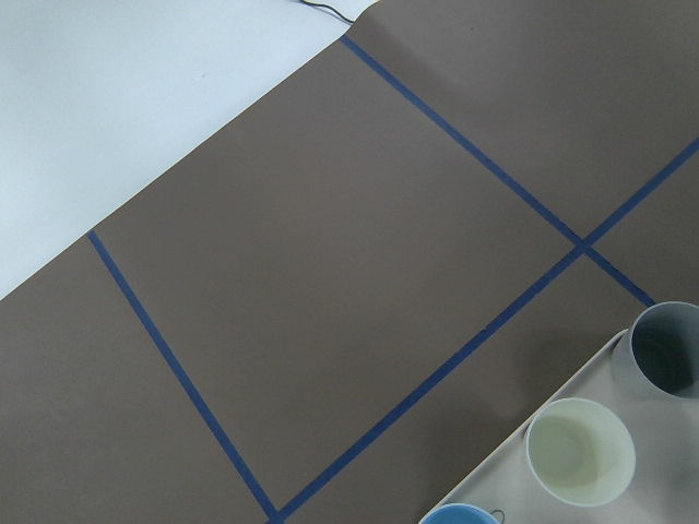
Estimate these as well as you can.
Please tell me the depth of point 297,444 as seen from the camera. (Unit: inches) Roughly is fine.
19 inches.
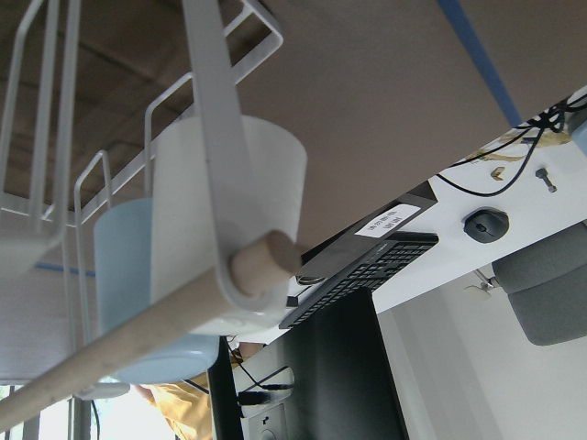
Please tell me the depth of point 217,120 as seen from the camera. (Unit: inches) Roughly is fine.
6 inches.
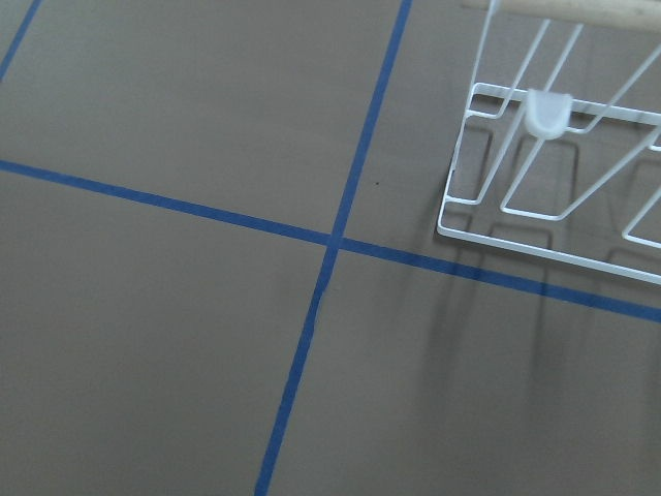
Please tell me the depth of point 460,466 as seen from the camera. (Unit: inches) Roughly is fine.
13 inches.
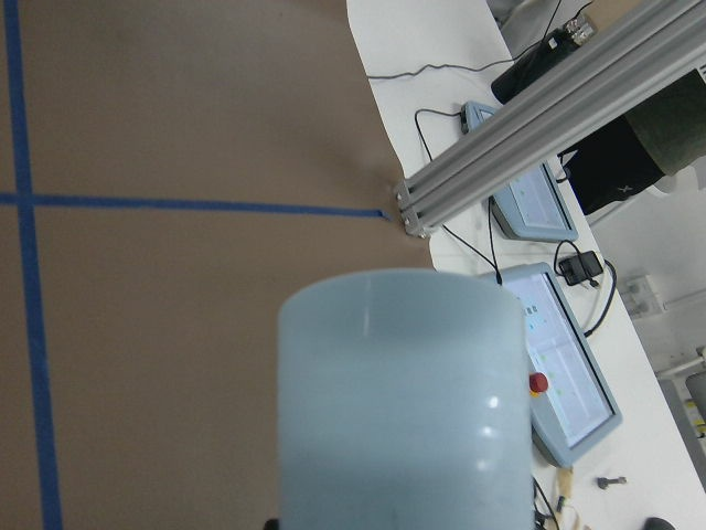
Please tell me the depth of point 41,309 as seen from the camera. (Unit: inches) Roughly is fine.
13 inches.
